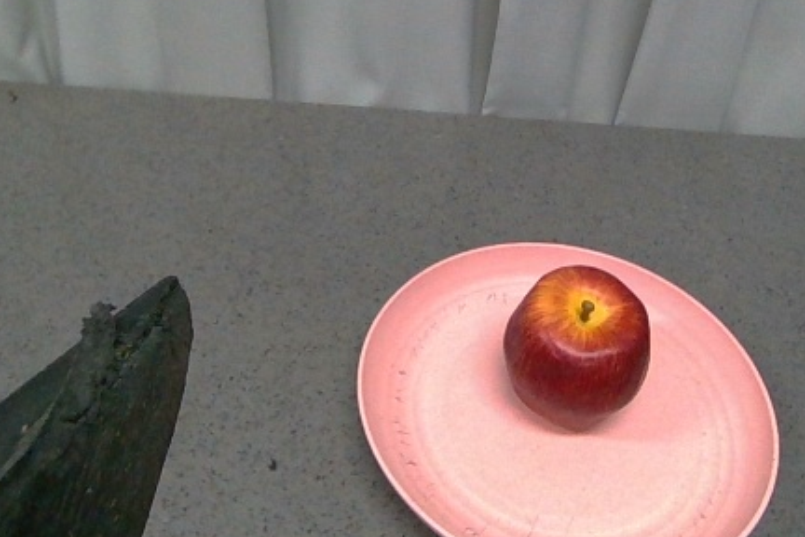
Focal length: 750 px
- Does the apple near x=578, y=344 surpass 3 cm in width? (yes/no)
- yes
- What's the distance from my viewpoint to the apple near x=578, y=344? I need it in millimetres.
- It's 379 mm away.
